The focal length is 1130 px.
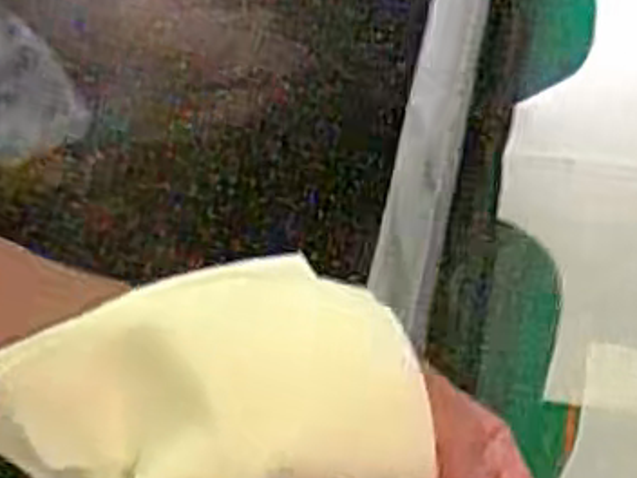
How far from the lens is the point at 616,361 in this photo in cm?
60.3

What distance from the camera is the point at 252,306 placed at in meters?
0.454

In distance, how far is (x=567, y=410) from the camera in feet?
1.938

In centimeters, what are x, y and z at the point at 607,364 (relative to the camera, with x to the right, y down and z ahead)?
(15.5, 6.9, 60.2)

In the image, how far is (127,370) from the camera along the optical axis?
44.1 centimetres

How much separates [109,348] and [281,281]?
0.228 ft

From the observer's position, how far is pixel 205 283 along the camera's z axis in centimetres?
45.7

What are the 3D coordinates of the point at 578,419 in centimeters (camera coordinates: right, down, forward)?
(13.6, 9.5, 59.0)

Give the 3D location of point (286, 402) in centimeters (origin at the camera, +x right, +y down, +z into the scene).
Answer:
(-1.1, 6.2, 44.4)

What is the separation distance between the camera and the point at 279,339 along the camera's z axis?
17.72 inches

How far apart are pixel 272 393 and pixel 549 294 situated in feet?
0.799

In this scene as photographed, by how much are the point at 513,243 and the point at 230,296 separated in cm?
25.6

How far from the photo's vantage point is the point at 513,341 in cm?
62.8

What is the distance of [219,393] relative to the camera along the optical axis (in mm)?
442

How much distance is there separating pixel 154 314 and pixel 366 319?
82mm

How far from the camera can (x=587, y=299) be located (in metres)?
0.661

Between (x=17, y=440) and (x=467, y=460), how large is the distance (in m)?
0.173
